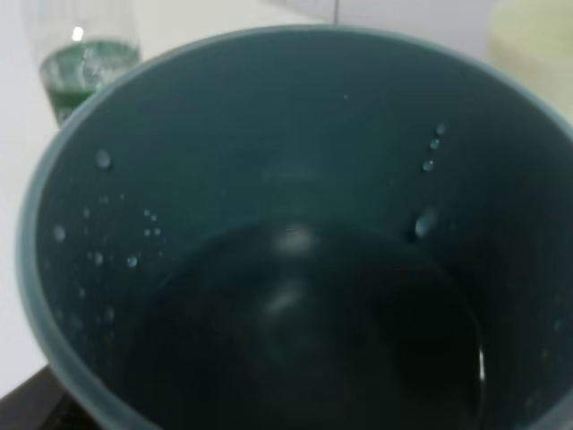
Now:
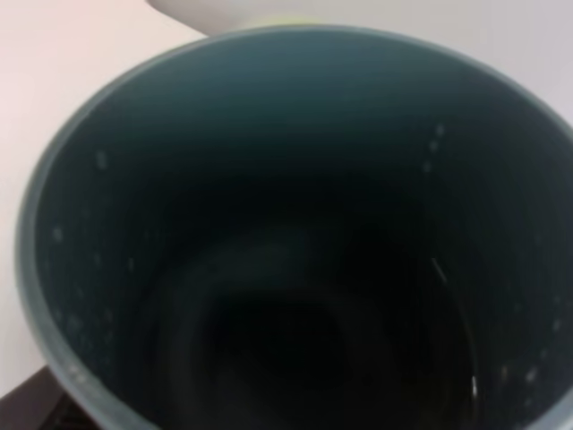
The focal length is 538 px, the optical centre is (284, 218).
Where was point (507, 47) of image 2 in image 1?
out of view
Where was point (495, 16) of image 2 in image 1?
out of view
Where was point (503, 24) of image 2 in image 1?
out of view
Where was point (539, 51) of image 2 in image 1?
out of view
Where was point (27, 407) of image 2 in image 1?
on the gripper
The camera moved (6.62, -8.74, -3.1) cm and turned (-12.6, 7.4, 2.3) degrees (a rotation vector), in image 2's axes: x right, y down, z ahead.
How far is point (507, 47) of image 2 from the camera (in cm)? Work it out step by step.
Match in image 1: out of view, so can't triangulate
Estimated depth ≈ 40.2 cm
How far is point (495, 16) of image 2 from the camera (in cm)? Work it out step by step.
Match in image 1: out of view, so can't triangulate
Estimated depth ≈ 39.3 cm
